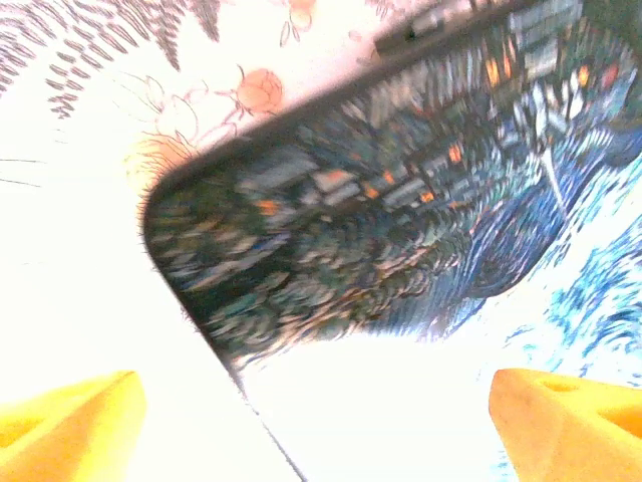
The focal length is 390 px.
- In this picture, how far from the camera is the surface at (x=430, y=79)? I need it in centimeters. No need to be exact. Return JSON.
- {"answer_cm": 9}
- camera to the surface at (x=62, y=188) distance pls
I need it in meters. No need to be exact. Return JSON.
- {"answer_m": 0.15}
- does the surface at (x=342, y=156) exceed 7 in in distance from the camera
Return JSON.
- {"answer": false}
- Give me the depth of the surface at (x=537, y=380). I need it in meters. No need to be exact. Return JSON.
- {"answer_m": 0.08}
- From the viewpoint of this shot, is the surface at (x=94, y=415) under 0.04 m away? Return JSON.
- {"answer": false}
